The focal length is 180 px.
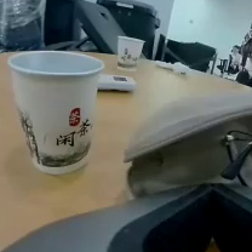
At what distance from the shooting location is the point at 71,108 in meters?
0.136

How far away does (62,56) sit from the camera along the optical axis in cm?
17.3

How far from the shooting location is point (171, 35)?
164.67 inches

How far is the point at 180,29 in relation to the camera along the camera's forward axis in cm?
407.7

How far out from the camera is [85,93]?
5.41 inches

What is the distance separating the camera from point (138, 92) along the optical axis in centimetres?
36.5

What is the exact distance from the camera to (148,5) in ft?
4.671

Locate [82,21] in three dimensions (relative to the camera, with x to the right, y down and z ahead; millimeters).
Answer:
(-204, -414, 725)

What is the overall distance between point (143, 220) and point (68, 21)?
178.4cm

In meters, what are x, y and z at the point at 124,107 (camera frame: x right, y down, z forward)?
(-0.003, -0.029, 0.298)

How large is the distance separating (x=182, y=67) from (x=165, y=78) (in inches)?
5.61

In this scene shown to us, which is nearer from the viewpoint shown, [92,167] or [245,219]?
[245,219]

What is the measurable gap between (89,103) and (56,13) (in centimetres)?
168.1

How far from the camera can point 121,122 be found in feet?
0.837

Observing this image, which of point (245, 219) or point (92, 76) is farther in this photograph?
point (92, 76)

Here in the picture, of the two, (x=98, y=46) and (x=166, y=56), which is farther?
(x=166, y=56)

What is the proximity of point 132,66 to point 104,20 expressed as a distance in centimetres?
56.8
